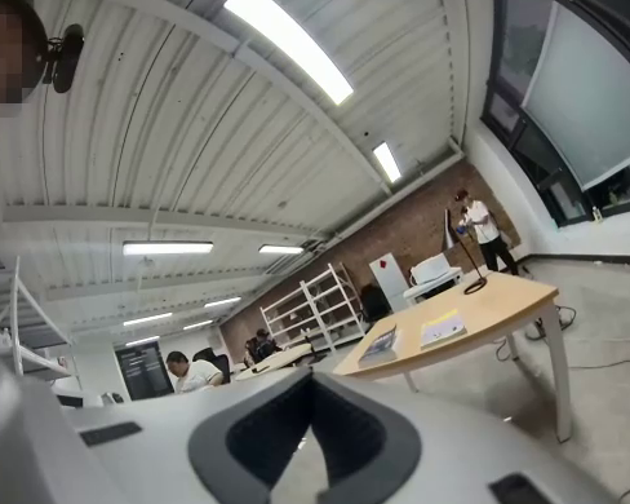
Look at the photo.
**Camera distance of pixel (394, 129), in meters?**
roughly 2.644 meters

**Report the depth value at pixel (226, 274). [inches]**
roughly 177.3 inches

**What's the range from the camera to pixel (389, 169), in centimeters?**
roughly 292.9 centimeters

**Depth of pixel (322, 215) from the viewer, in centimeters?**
roughly 430.3 centimeters

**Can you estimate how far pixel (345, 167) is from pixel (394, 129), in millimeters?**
roughly 959 millimeters

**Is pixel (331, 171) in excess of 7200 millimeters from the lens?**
no

